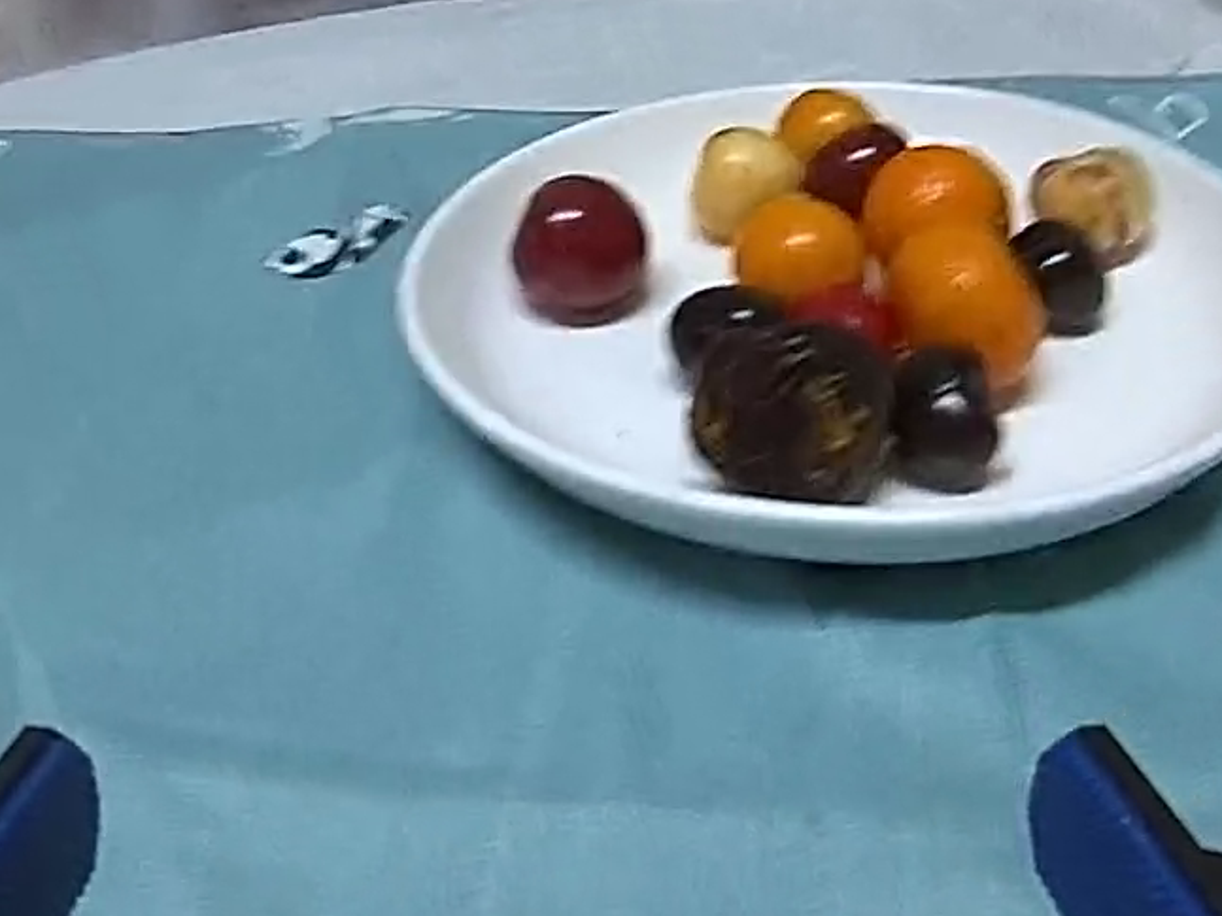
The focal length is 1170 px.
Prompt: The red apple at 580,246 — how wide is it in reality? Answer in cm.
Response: Just about 4.0 centimeters.

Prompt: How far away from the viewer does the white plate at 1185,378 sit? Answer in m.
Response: Approximately 0.282 meters.

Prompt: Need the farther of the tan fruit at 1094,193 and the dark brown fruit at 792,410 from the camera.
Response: I think the tan fruit.

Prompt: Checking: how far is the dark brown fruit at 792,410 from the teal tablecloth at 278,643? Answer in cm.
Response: Roughly 12.4 centimeters.

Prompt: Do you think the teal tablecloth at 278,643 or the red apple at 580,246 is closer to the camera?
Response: I'd say the teal tablecloth.

